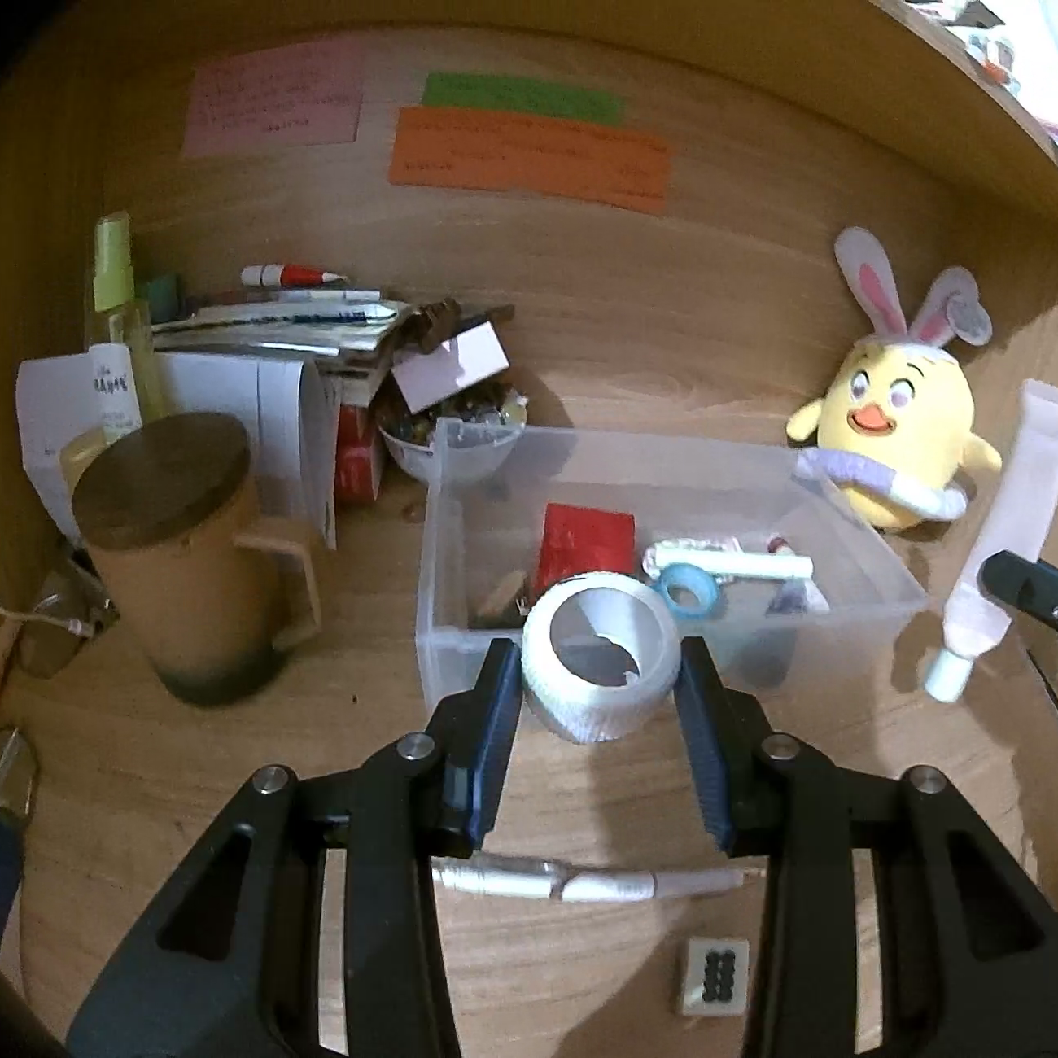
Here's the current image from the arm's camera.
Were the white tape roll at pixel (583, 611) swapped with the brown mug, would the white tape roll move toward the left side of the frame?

yes

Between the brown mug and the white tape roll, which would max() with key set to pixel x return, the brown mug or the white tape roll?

the white tape roll

